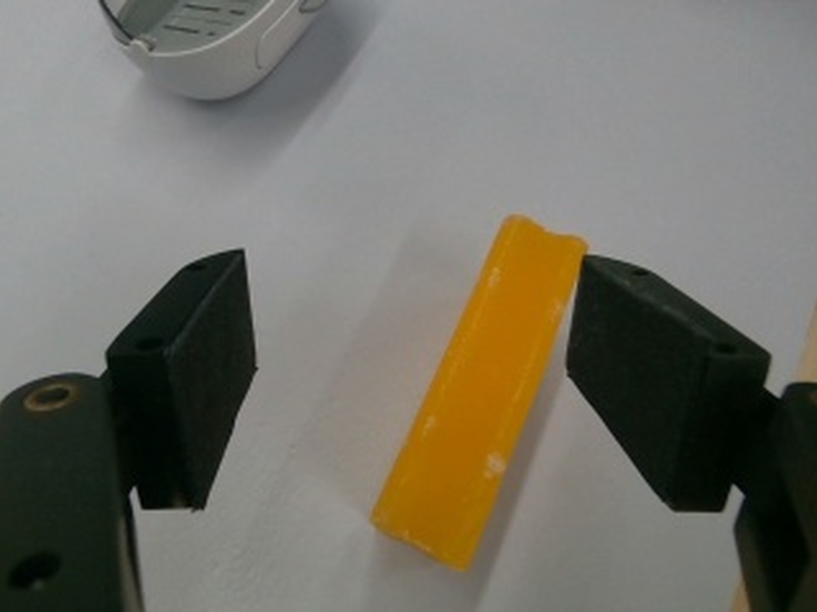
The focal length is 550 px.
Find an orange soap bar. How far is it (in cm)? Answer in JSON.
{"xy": [437, 501], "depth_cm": 14.4}
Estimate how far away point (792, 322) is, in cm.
23.0
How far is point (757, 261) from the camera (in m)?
0.24
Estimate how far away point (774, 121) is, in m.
0.27
